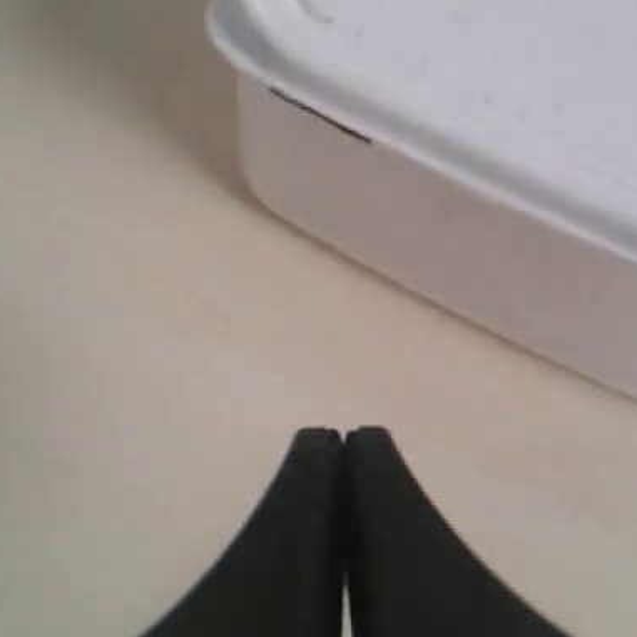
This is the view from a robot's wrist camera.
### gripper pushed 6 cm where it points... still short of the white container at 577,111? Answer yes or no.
Yes.

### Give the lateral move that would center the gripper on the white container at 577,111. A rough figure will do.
0.05 m right.

